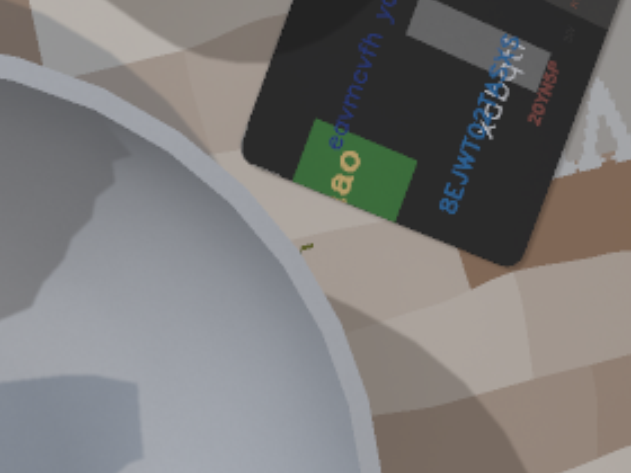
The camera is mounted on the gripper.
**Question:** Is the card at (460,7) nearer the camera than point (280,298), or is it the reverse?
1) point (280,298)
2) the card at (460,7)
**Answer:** 1

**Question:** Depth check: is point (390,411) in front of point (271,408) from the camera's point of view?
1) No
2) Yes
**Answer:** 1

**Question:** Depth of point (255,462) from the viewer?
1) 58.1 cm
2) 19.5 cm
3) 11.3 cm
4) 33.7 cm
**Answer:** 2

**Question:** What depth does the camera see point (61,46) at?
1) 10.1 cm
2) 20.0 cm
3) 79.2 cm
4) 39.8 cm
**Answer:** 2

